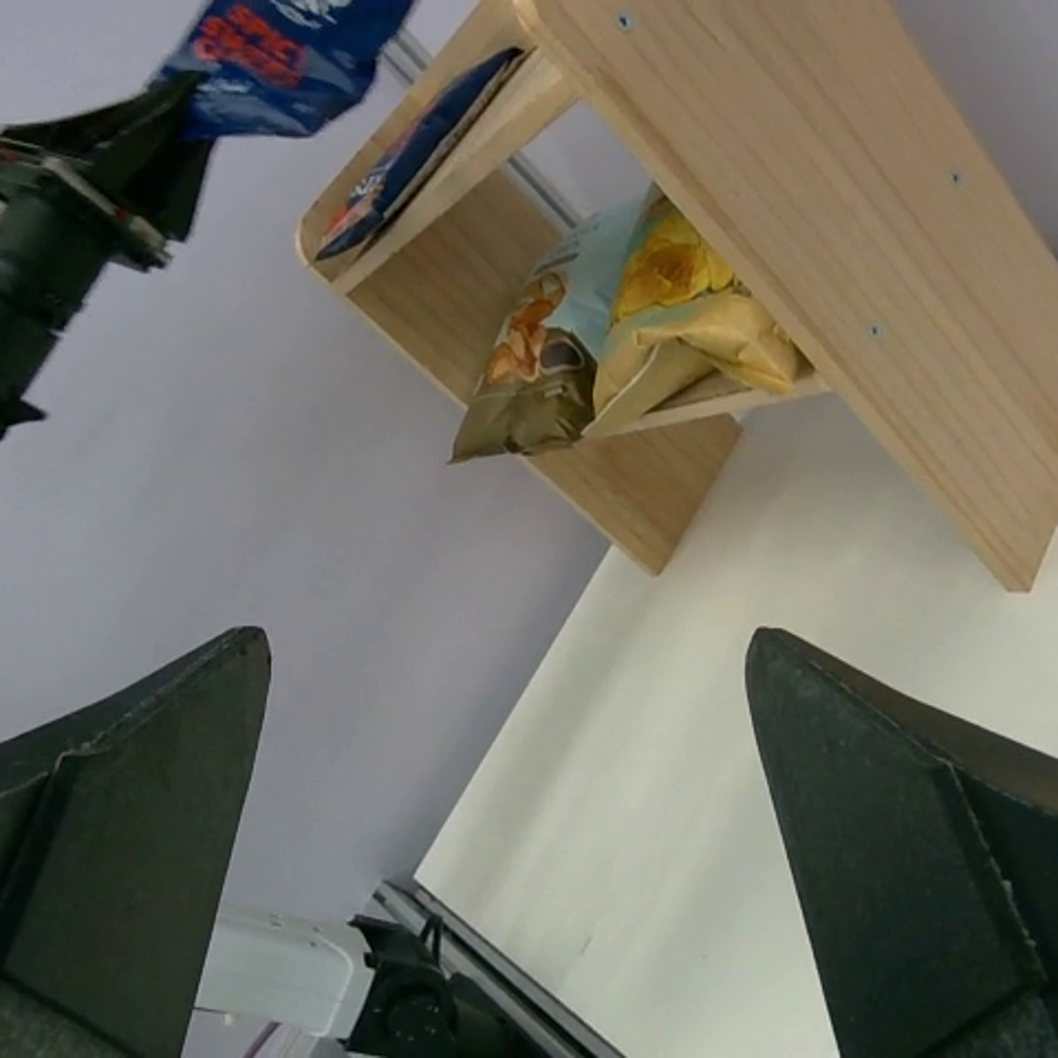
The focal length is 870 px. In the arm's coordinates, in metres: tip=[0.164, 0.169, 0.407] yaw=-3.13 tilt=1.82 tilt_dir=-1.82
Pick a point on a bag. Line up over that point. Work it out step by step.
Bag: pixel (287, 65)
Spot straight below the gripper: right of the picture
Offset right in the picture ≈ -0.017 m
Offset up in the picture ≈ 0.389 m
Picture right, in the arm's axes = (cos(yaw), sin(yaw)) = (cos(-3.13), sin(-3.13)) = (-1.000, -0.012)
Picture up, in the arm's axes = (-sin(yaw), cos(yaw)) = (0.012, -1.000)
Move = offset right × picture right + offset up × picture up = -0.017 × (-1.000, -0.012) + 0.389 × (0.012, -1.000) = (0.022, -0.389) m
New position = tip + move = (0.164, 0.169) + (0.022, -0.389) = (0.186, -0.220) m
Distance to move = √(0.022² + (-0.389)²) = 0.390 m
Lined up before the move (within 0.02 m)? 0.390 ≥ 0.02, so no
